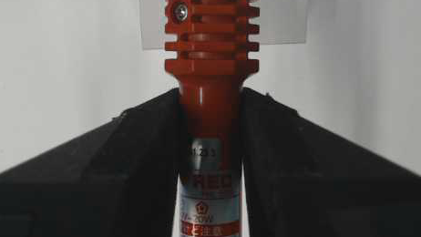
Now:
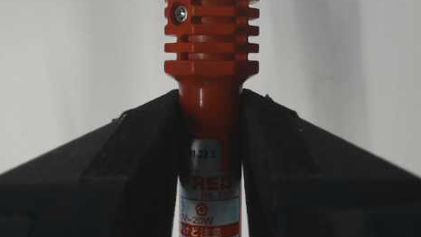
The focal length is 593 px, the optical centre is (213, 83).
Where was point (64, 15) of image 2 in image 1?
hidden
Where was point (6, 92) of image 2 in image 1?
hidden
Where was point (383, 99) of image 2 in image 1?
out of view
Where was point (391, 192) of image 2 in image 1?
on the gripper
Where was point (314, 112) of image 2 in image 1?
out of view
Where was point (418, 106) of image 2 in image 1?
out of view
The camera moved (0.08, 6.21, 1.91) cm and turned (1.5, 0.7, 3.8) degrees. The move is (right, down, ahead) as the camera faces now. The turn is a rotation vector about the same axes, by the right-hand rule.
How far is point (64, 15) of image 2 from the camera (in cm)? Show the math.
Same point in image 1: hidden, so can't triangulate
Depth by eye ≈ 21.0 cm
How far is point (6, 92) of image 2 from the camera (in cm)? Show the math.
Same point in image 1: hidden, so can't triangulate
Depth by eye ≈ 21.7 cm
